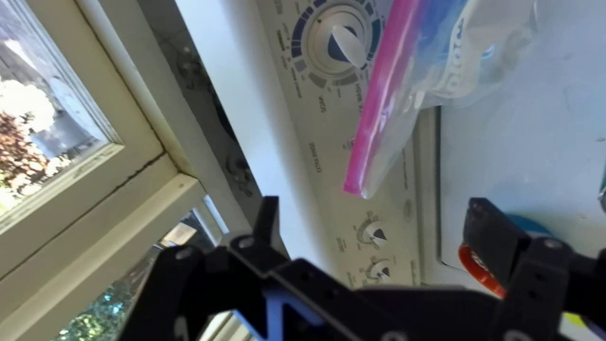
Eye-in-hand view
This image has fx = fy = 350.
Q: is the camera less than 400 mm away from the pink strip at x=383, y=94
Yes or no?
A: yes
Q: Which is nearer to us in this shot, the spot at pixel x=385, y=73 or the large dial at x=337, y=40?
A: spot at pixel x=385, y=73
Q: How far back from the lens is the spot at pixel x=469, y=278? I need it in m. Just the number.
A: 0.60
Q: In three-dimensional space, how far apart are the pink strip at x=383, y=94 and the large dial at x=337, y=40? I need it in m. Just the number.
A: 0.12
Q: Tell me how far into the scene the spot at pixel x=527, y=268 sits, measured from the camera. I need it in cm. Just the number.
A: 10
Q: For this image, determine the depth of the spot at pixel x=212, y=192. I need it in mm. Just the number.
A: 608
